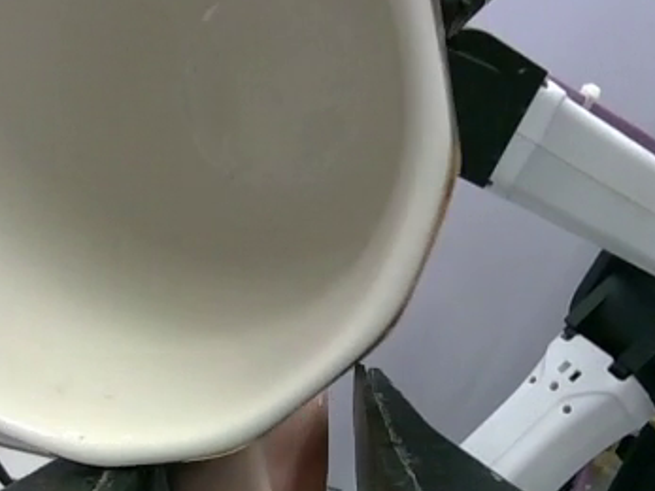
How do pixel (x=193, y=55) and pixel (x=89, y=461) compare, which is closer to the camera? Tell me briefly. Pixel (x=89, y=461), it seems.
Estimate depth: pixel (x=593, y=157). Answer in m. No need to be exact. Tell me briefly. Somewhere near 0.35 meters.
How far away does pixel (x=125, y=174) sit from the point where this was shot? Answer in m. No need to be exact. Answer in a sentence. I'd estimate 0.11 meters.
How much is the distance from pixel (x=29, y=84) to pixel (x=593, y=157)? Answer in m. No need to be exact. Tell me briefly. Roughly 0.30 meters in a straight line.
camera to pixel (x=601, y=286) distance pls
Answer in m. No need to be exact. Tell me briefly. 0.46 meters.
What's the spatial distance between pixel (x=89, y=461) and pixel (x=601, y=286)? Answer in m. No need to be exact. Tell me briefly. ~0.42 meters
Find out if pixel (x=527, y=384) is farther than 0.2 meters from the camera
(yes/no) yes
